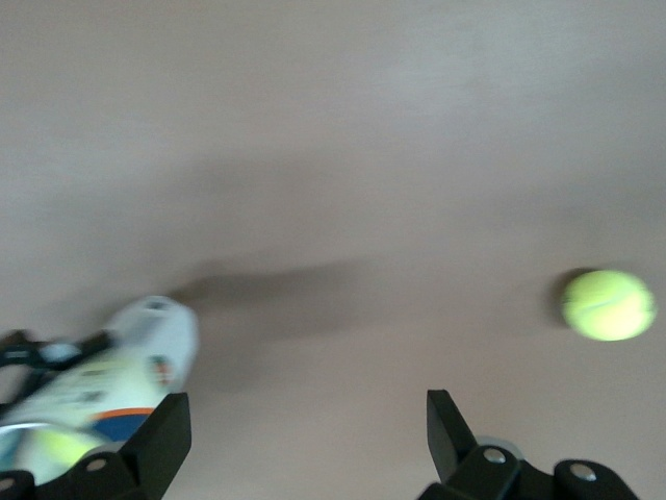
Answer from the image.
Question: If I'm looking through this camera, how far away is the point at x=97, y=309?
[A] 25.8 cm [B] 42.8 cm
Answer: B

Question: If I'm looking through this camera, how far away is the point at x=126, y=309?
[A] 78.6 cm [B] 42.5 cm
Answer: B

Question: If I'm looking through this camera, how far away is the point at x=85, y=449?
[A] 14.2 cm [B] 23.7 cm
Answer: B

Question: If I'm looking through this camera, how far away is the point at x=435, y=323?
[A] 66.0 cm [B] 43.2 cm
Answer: B

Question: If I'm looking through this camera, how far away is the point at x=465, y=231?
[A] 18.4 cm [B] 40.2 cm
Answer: B

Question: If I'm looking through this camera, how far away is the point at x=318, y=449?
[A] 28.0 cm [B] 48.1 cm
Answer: B

